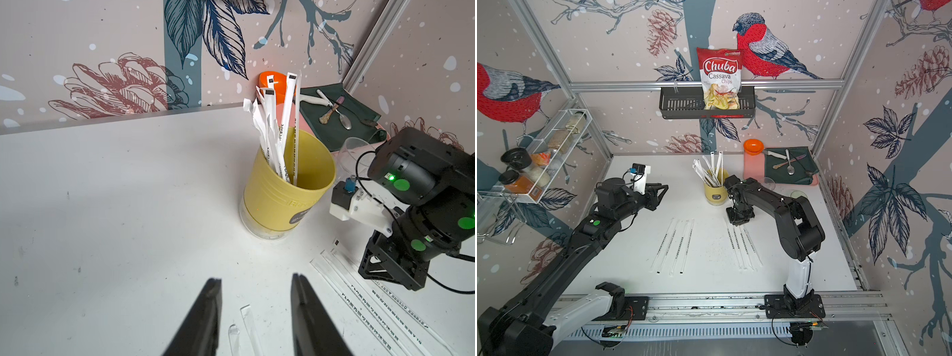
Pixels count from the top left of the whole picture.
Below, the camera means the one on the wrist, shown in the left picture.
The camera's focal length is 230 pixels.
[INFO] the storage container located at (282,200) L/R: right
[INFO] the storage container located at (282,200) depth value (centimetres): 30.8
